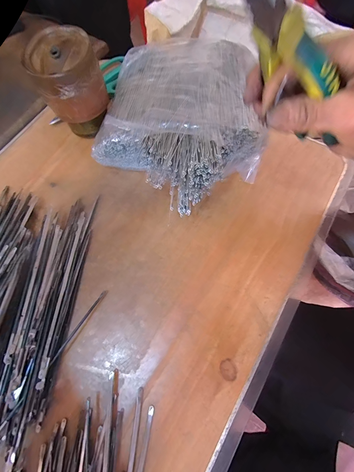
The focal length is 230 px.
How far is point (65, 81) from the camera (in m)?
0.283
